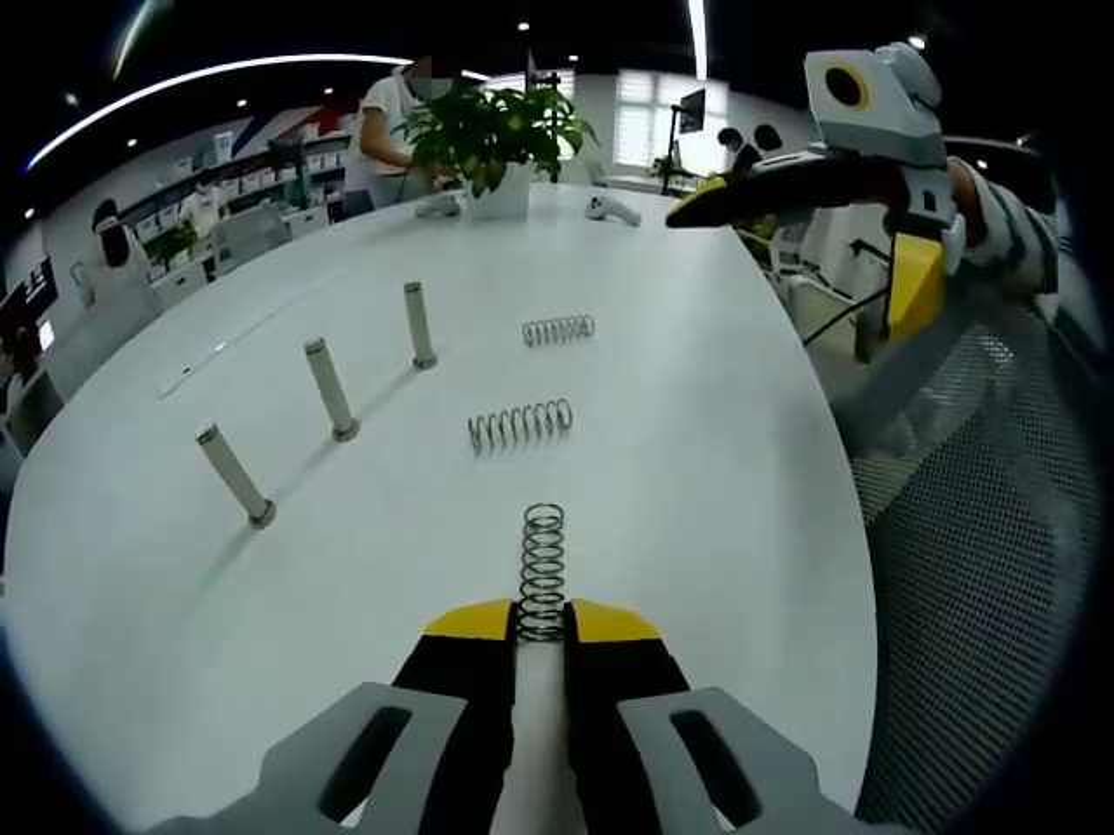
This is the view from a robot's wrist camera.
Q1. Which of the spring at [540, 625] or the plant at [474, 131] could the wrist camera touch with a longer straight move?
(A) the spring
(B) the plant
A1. B

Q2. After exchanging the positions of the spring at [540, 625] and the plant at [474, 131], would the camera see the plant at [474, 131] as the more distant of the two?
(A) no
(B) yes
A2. A

